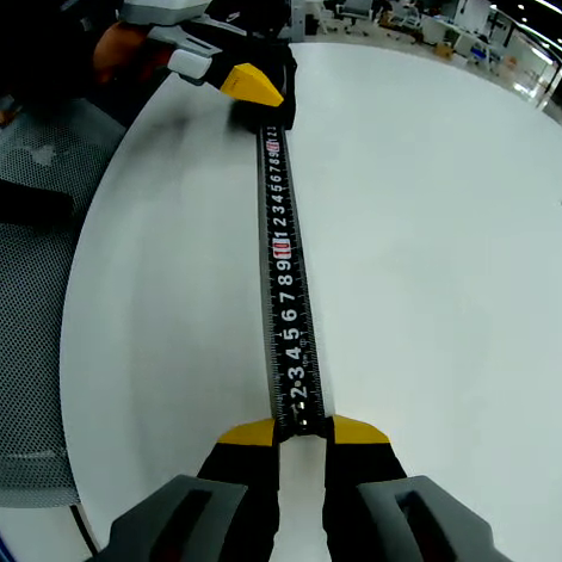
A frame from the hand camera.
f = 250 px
**Question:** In the real world, how wide is the black tape measure? (Unit: cm) Leave out the unit.
**Answer:** 2.2

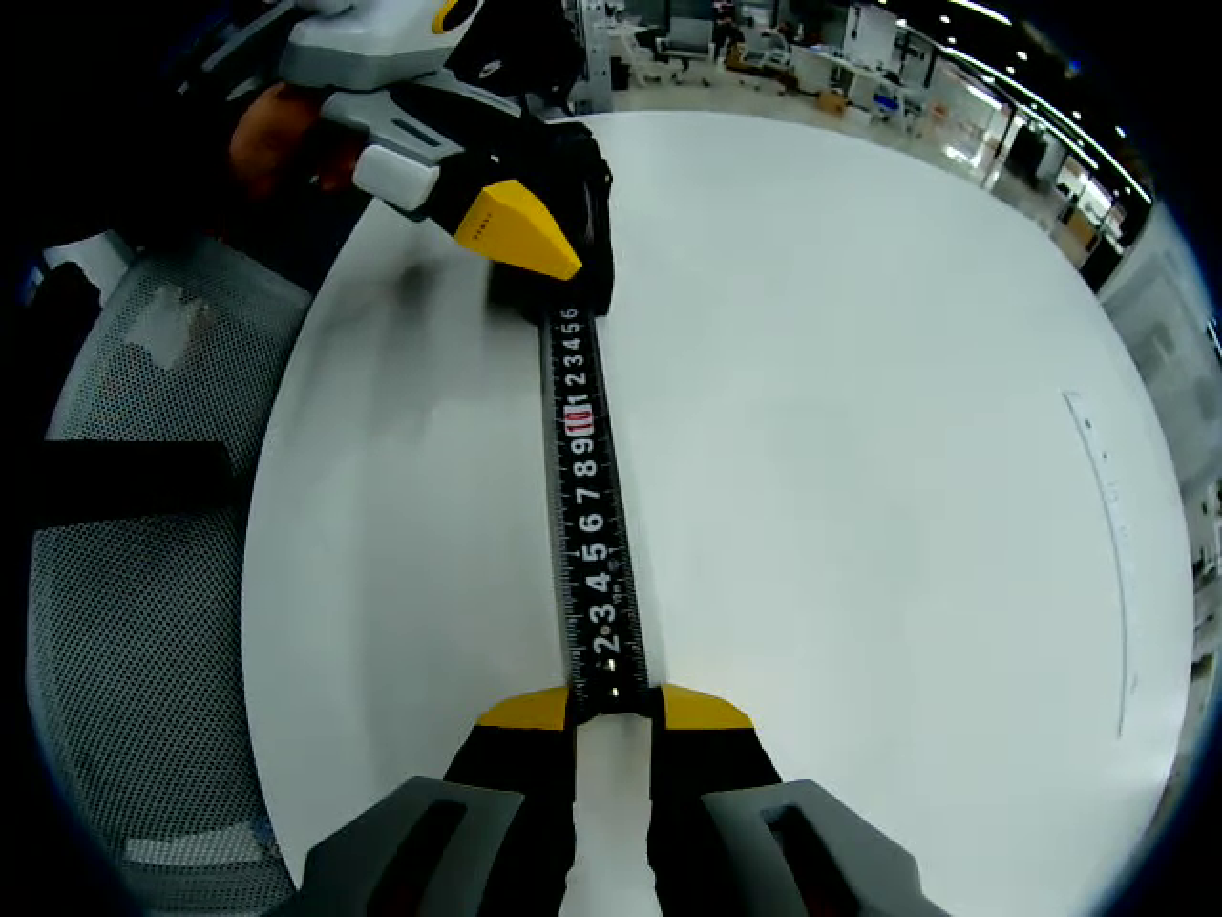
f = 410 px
**Question:** In the real world, how wide is the tape measure? (Unit: cm) Leave out the unit.
**Answer:** 2.2

